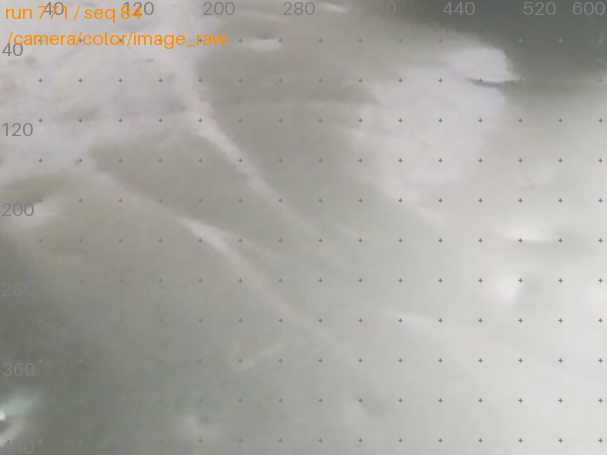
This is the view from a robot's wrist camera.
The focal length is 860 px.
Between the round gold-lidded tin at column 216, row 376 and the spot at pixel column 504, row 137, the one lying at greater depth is the spot at pixel column 504, row 137.
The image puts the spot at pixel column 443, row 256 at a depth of 6.2 centimetres.
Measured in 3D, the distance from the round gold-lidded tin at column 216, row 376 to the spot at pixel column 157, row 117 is 2.9 centimetres.
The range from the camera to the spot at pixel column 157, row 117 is 7.3 centimetres.
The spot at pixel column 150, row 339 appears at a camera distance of 5.4 centimetres.
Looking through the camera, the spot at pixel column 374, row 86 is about 7.8 centimetres away.
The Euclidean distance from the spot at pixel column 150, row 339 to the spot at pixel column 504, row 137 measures 3.5 centimetres.
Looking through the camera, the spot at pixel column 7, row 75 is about 7.7 centimetres away.
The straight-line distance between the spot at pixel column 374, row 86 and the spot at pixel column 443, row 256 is 2.2 centimetres.
